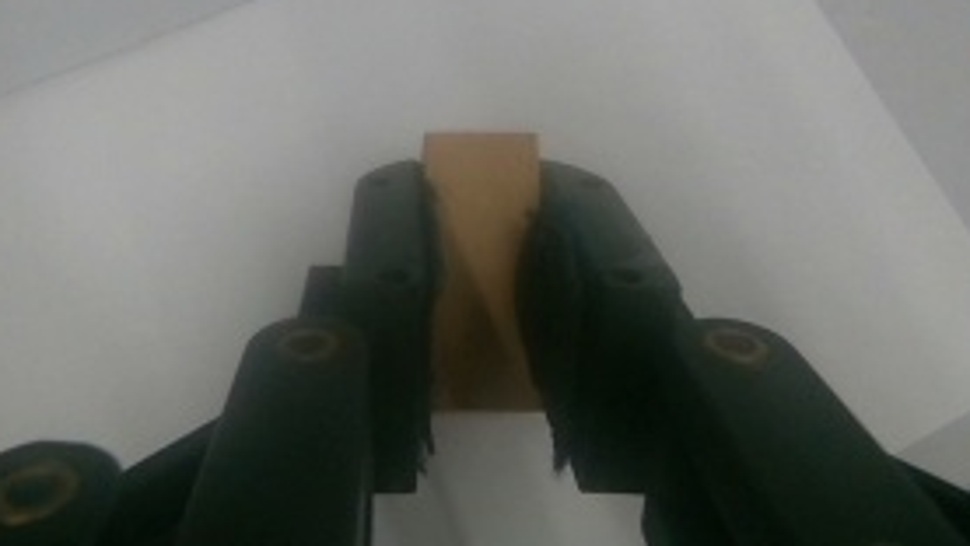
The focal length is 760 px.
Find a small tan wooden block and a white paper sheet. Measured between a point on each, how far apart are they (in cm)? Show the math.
Small tan wooden block: at (481, 162), depth ~ 9.8 cm
White paper sheet: at (120, 204), depth ~ 11.7 cm
Gap in the image plane ~ 5.4 cm
Depth gap = 11.7 - 9.8 = 1.9 cm
Total distance = sqrt(gap in the image plane**2 + depth gap**2) = sqrt(5.4**2 + 1.9**2) = 5.7 cm
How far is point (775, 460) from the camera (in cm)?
5.8
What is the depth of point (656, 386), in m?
0.07
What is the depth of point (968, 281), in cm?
12.1
